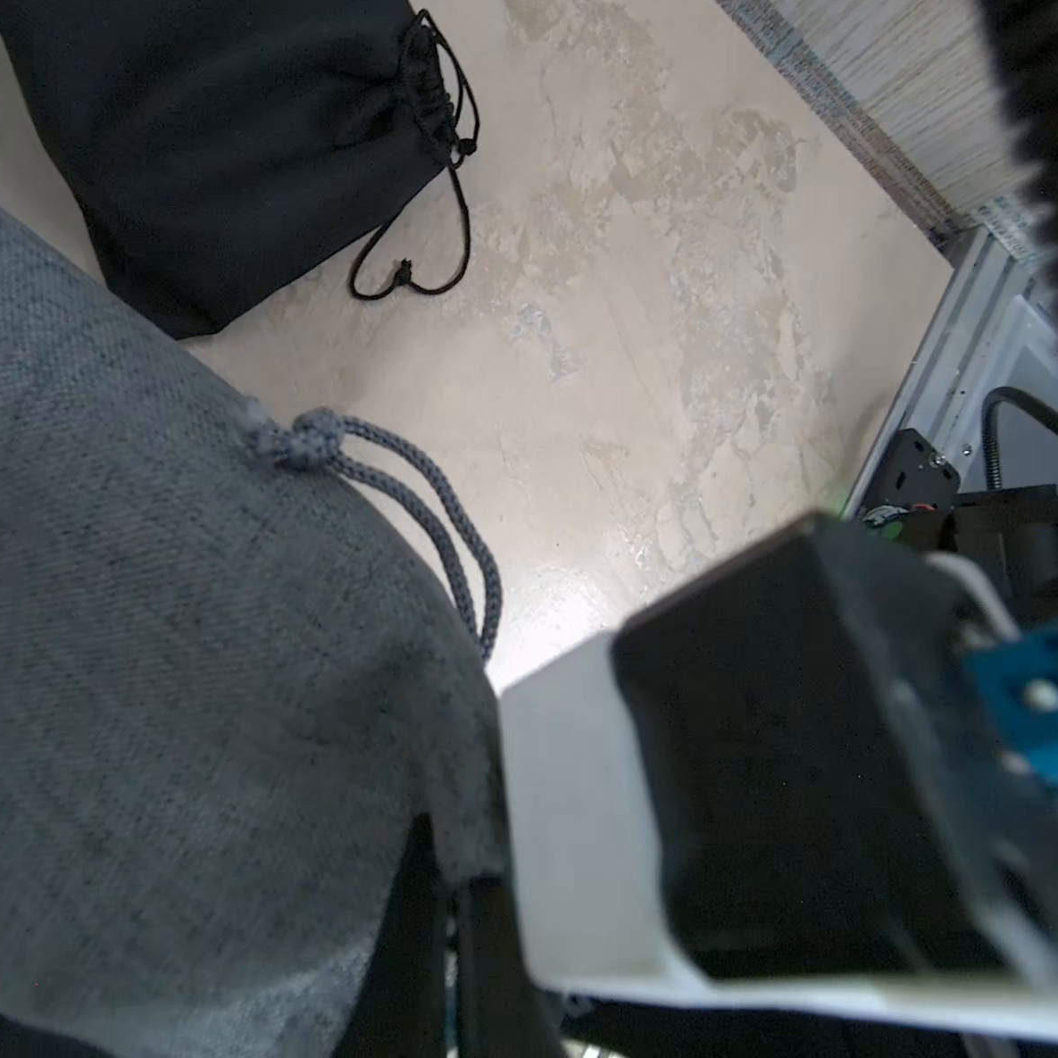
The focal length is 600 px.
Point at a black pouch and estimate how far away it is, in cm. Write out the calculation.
Location: (247, 122)
Opposite edges: (54, 162), (461, 162)
Size in pixels = 461 - 54 = 407 px
Physical size ~ 20.4 cm
Depth = focal length * physical size / size in pixels = 600 * 20.4 / 407 = 30.1 cm
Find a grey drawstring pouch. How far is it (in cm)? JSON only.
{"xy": [56, 676], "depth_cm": 11.8}
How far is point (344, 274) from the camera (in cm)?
37.3
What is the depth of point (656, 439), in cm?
42.8
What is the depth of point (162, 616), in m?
0.11
